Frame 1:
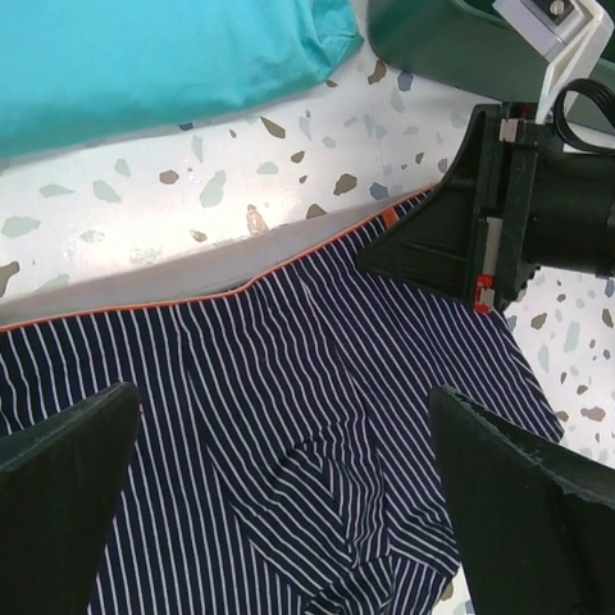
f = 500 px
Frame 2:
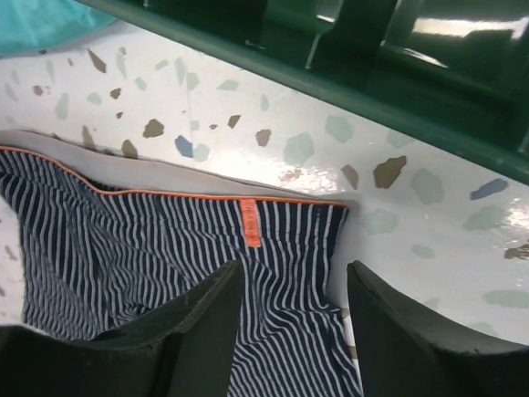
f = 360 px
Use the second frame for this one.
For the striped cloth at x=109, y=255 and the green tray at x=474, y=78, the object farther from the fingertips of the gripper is the striped cloth.
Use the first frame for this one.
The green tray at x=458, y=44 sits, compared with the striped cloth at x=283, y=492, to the right in the photo.
